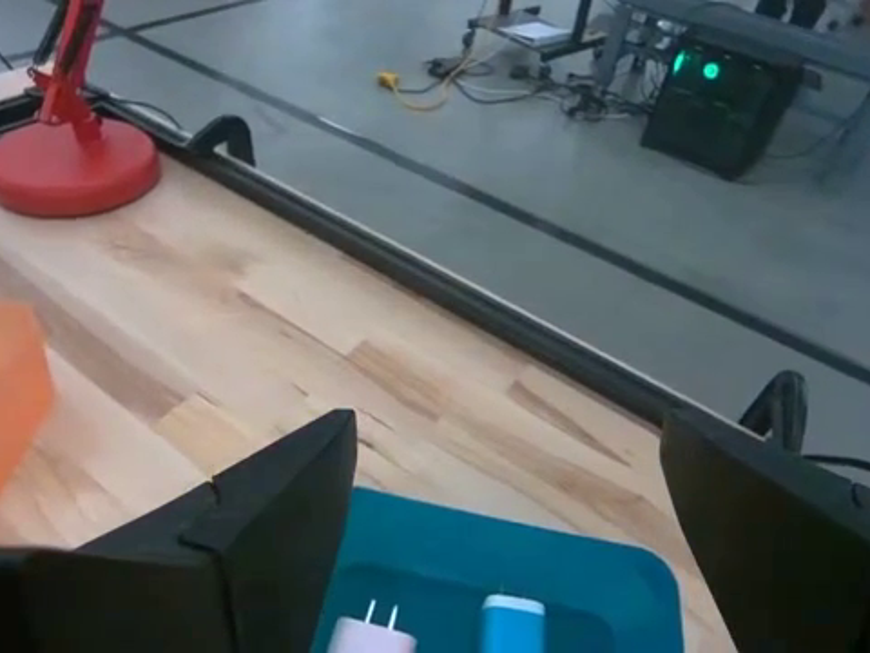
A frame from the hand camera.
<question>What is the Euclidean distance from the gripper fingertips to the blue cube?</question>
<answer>Roughly 22.9 centimetres</answer>
